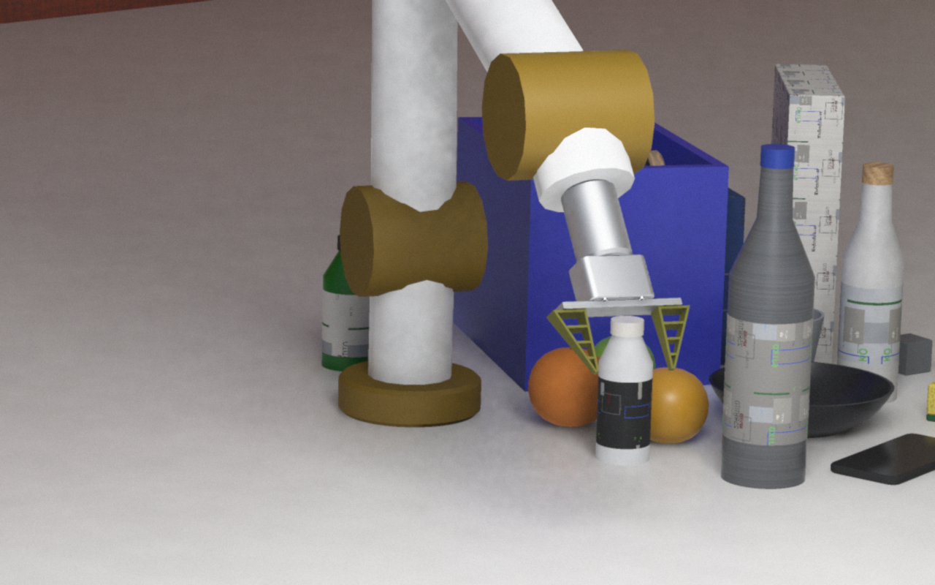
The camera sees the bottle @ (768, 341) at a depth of 3.04 m.
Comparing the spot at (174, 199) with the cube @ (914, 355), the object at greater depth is the spot at (174, 199).
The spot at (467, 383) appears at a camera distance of 3.27 m.
